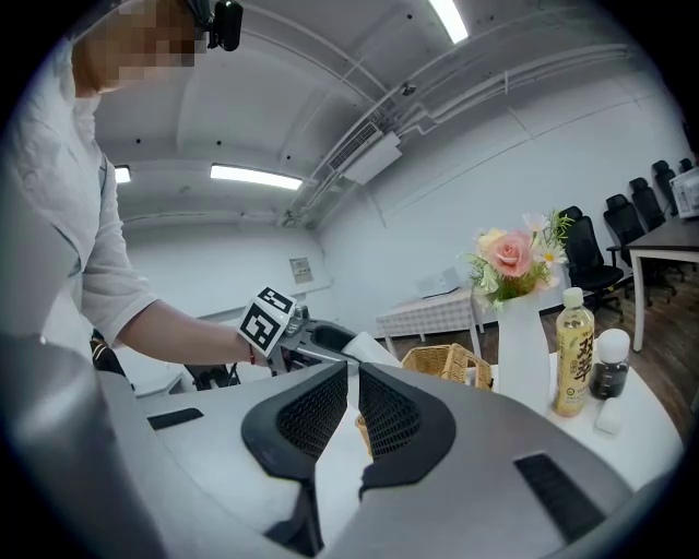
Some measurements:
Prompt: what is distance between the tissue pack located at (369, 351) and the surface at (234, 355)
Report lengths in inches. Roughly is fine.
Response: ~9 inches

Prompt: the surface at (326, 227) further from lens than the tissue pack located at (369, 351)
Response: yes

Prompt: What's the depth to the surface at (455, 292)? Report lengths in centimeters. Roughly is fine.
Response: I'd say 155 centimeters.

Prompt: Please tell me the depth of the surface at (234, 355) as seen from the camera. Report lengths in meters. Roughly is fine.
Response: Close to 0.22 meters.

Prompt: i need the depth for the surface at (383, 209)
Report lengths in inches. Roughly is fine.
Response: Depth: 106 inches.

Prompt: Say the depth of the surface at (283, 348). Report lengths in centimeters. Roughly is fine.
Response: It's roughly 21 centimeters from the lens.

